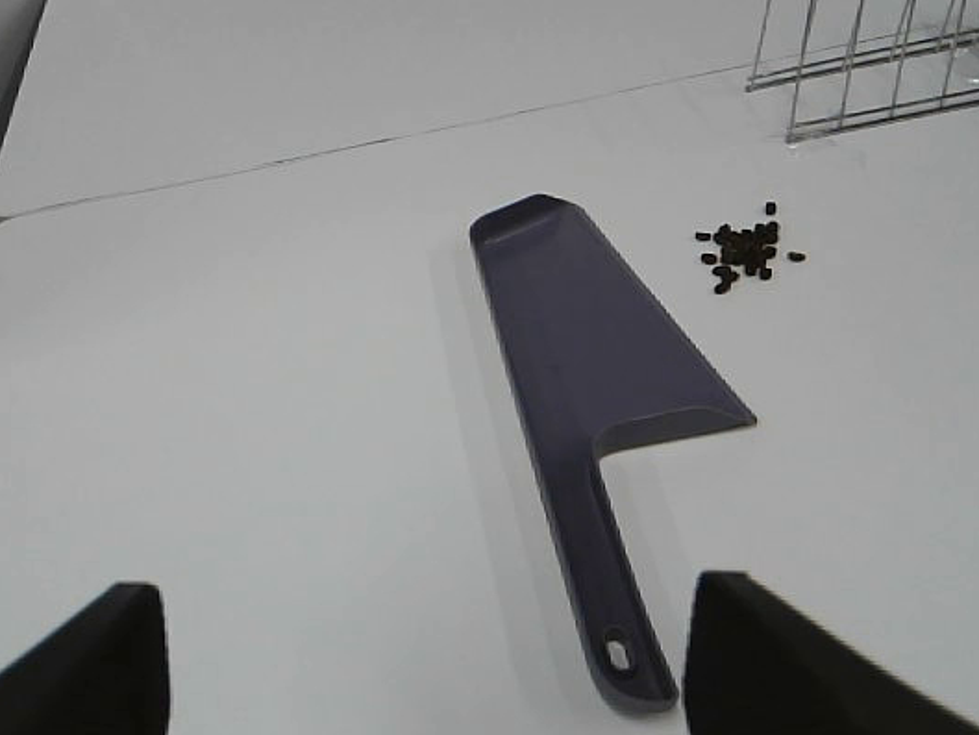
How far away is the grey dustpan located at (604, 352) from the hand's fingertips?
About 380 mm
